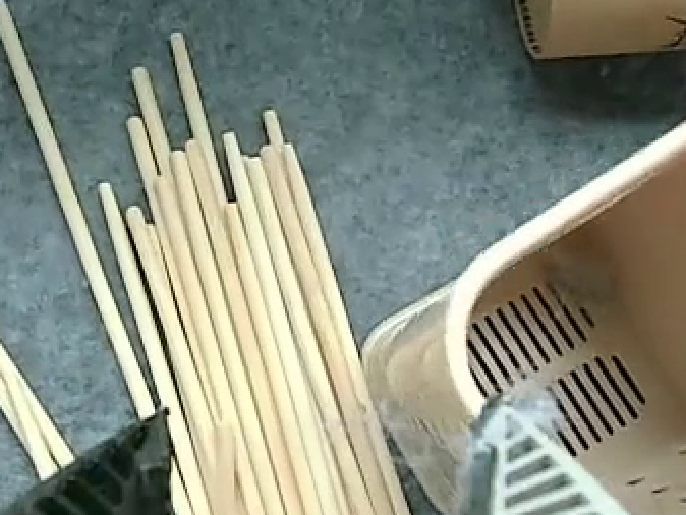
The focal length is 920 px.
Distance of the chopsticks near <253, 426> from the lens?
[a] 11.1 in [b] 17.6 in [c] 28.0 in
a
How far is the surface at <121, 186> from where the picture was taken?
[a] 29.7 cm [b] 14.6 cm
a
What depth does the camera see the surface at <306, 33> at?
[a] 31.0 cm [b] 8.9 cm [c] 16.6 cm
a
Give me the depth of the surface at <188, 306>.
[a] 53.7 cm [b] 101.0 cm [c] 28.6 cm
c
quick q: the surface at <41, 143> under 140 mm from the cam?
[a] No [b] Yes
a
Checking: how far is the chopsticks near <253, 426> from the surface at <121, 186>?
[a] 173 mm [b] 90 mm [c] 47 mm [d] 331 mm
b
